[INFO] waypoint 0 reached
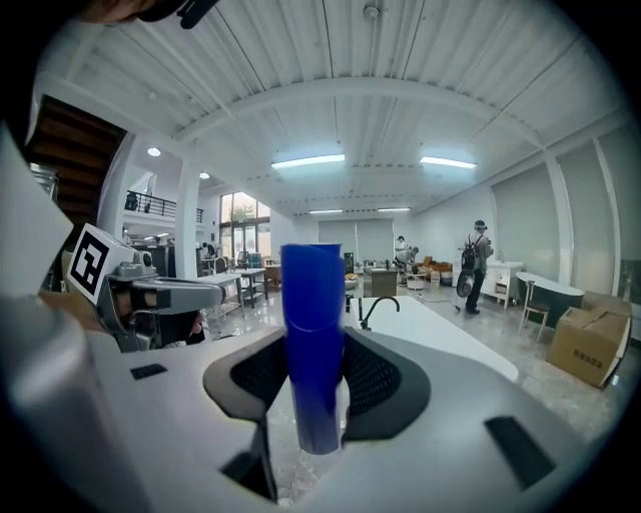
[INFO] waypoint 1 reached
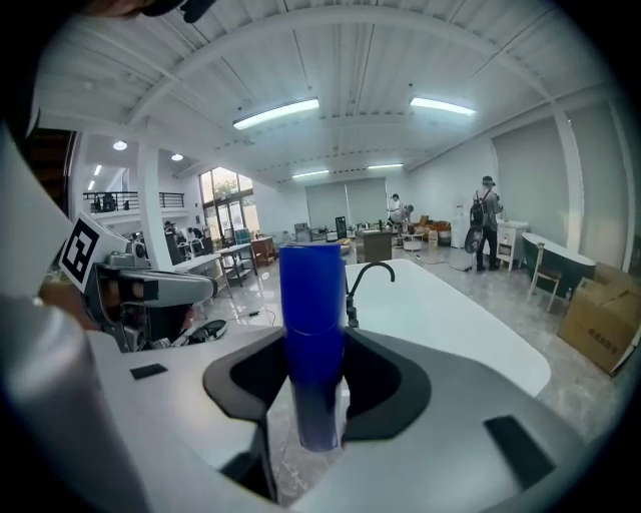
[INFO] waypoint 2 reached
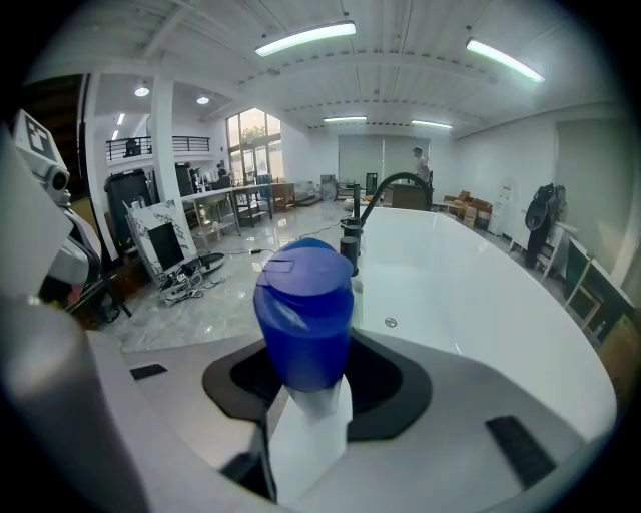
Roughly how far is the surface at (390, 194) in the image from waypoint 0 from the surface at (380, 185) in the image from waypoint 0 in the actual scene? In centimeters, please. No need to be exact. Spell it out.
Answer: eighty-eight centimetres
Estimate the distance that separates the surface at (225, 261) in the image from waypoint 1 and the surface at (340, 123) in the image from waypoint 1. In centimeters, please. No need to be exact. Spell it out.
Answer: four hundred one centimetres
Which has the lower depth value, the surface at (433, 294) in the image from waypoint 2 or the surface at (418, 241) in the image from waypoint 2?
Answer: the surface at (433, 294) in the image from waypoint 2
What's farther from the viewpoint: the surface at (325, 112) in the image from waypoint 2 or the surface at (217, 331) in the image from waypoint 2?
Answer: the surface at (325, 112) in the image from waypoint 2
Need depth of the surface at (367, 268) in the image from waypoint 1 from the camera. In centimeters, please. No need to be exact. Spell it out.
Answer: eighty-two centimetres
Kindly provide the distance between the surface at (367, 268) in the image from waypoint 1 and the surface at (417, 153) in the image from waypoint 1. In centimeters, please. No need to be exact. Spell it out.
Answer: four hundred ninety-one centimetres
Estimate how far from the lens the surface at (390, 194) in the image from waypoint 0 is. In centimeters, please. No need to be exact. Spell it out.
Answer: four hundred forty-two centimetres
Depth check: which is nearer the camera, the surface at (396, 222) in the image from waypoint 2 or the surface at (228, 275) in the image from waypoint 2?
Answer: the surface at (396, 222) in the image from waypoint 2
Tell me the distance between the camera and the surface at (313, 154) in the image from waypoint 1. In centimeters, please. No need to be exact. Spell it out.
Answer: three hundred seventy-two centimetres
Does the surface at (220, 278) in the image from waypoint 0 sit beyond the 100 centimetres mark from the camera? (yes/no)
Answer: yes
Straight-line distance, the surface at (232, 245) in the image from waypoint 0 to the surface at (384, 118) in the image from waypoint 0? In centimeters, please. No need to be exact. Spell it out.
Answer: six hundred seventy-three centimetres
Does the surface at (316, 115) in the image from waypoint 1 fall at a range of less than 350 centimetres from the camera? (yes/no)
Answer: yes
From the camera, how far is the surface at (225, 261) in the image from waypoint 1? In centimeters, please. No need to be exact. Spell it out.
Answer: three hundred fifty-four centimetres
